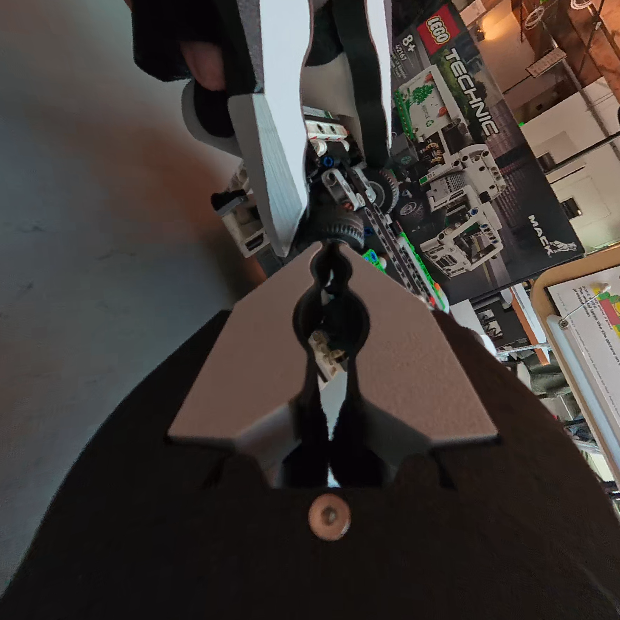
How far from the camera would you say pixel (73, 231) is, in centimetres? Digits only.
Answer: 15.0
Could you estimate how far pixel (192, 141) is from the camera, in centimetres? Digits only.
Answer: 22.5
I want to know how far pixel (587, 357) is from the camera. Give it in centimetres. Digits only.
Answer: 42.6
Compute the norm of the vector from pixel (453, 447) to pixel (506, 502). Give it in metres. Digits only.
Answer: 0.011
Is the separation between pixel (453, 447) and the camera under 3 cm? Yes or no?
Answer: no
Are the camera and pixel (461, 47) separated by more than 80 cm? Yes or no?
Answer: no
